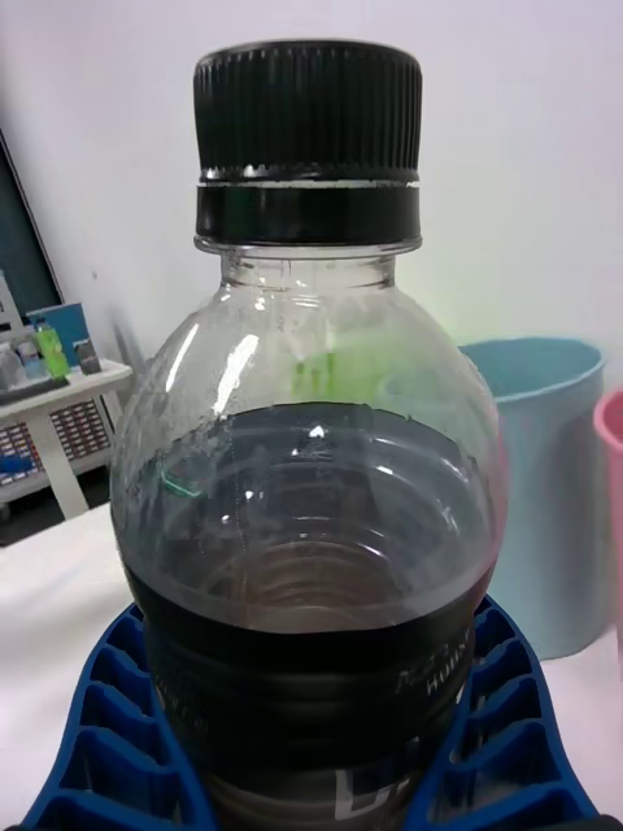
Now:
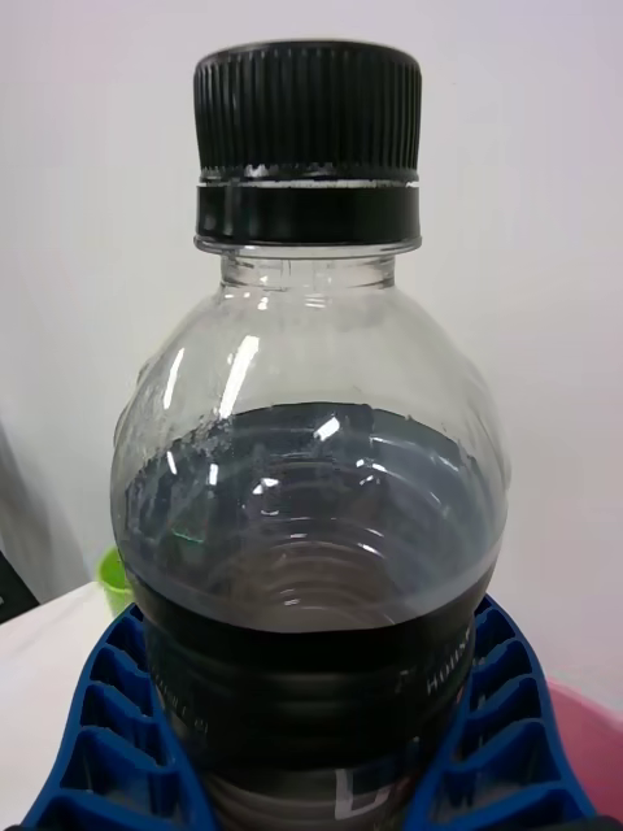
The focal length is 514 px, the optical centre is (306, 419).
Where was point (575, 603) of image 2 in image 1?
out of view
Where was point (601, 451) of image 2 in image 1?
out of view
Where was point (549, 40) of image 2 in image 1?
out of view
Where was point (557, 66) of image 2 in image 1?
out of view
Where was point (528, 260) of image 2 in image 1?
out of view
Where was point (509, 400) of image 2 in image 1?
out of view
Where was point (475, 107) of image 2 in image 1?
out of view
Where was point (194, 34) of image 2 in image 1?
out of view
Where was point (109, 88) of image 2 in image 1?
out of view
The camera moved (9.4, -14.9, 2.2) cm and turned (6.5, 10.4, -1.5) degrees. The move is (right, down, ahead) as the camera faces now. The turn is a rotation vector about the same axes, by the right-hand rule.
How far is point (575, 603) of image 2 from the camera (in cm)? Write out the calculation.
Match in image 1: out of view, so can't triangulate
Depth by eye ≈ 34.8 cm
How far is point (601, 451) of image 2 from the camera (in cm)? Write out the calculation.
Match in image 1: out of view, so can't triangulate
Depth by eye ≈ 30.9 cm
